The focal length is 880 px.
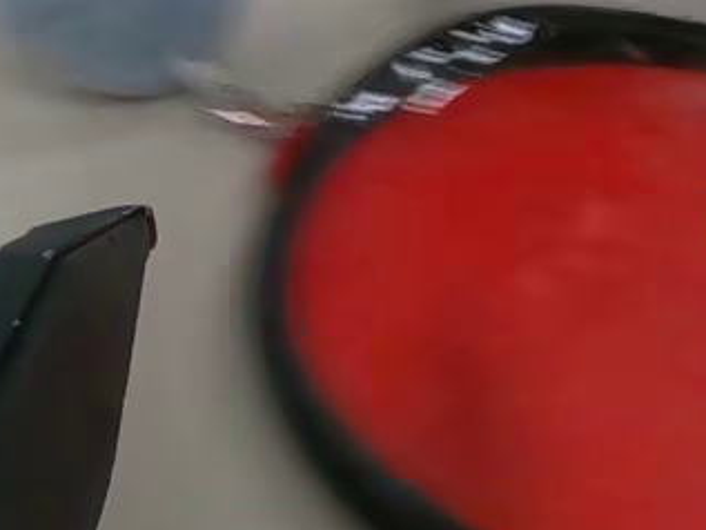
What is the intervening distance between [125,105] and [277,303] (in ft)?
0.307

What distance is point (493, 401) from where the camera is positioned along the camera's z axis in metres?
0.186

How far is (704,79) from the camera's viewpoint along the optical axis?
0.239 metres

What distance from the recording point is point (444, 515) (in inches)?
6.71

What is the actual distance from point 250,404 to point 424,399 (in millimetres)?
38

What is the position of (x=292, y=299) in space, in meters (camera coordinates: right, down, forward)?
(-0.014, 0.007, 0.204)

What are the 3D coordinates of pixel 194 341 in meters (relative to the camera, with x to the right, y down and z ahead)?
(-0.036, 0.017, 0.208)

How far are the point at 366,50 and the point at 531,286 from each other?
0.103 metres

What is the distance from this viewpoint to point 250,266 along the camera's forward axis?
218 mm

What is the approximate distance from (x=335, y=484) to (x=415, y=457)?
17mm

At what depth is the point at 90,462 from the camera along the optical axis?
0.082m

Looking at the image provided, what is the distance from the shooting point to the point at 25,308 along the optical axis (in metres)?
0.072

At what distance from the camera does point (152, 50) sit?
252 millimetres

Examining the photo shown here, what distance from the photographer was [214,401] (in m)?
0.198

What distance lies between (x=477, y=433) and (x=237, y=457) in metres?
0.050

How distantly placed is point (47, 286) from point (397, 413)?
0.119 m

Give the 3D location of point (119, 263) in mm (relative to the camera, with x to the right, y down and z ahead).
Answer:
(-24, 0, 92)

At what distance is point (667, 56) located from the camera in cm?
24.3
